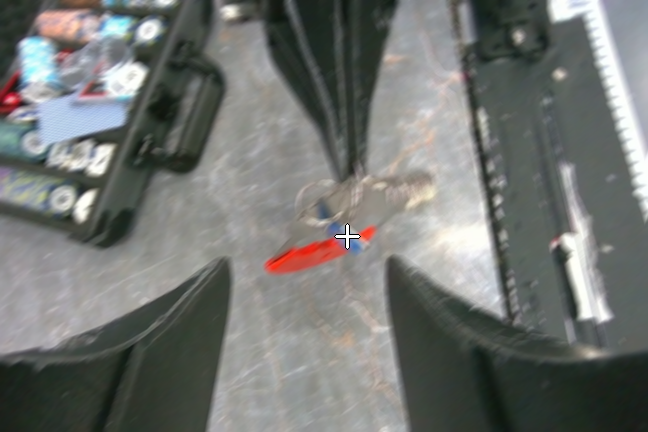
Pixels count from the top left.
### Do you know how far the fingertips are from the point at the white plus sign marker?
about 4.7cm

